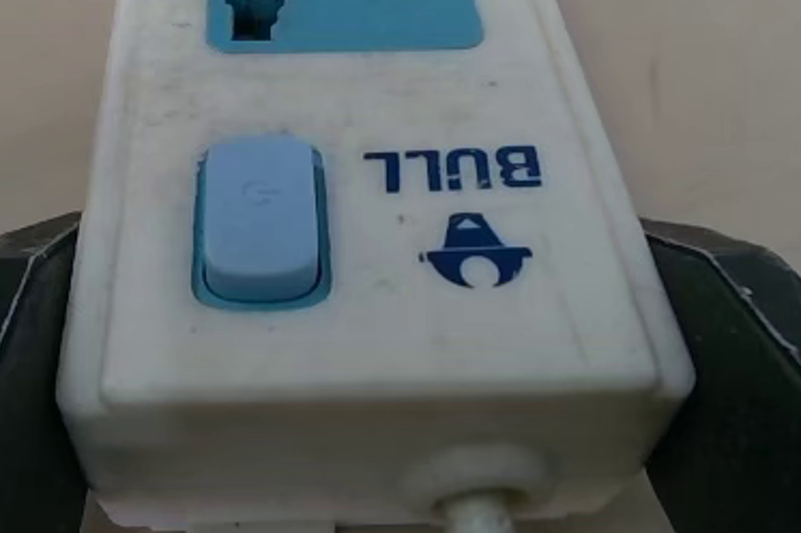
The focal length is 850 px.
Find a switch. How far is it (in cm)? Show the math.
Pixel: (260, 224)
Endpoints: (200, 218), (318, 218)
Apparent span = 318 - 200 = 118 px
Physical span ≈ 1.1 cm
Depth = focal length · physical span / apparent span = 850 · 1.1 / 118 = 7.9 cm
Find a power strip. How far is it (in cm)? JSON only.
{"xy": [370, 295], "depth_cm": 7.5}
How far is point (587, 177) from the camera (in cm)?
8.4
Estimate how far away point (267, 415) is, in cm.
7.1
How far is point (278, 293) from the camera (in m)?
0.074
